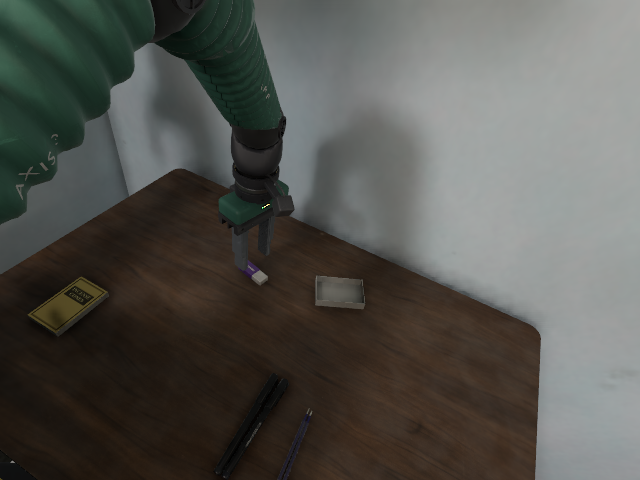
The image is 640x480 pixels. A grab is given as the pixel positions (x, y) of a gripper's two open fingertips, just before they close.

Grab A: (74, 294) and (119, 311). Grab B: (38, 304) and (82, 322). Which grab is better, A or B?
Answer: B

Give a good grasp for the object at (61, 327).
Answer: [[48, 295], [98, 309]]

